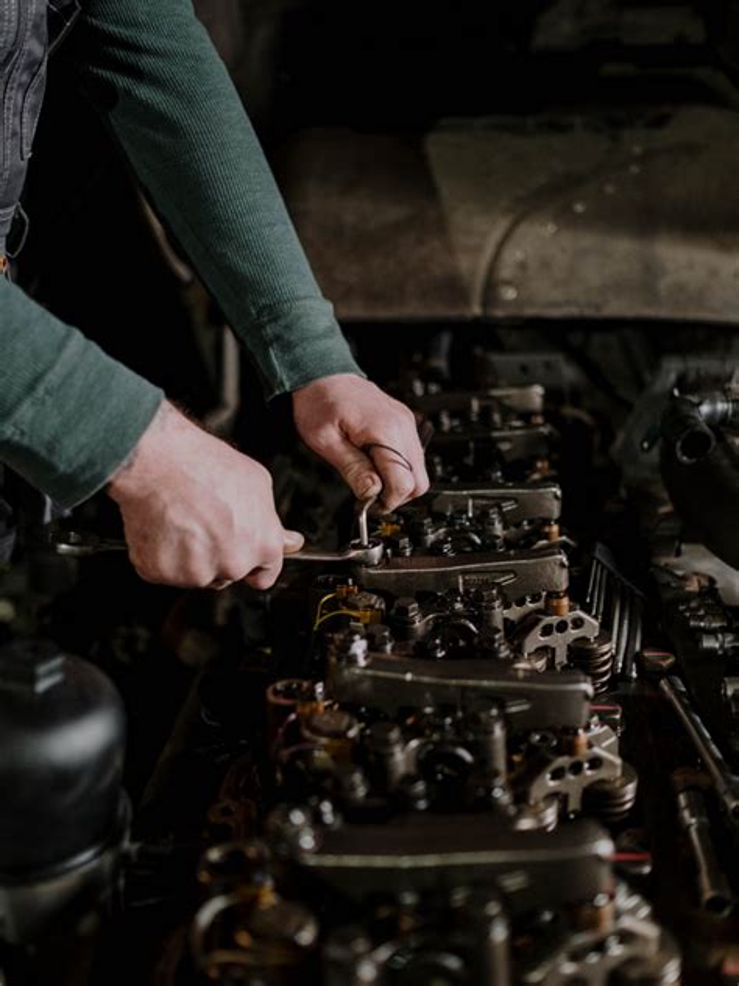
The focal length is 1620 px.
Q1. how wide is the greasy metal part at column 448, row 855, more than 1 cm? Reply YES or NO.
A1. YES.

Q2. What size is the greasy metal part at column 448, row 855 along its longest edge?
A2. 16.6 cm.

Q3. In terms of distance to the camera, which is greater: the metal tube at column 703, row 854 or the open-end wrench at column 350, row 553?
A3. The open-end wrench.

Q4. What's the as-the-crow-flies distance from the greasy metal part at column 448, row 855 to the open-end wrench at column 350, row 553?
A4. 32.2 cm.

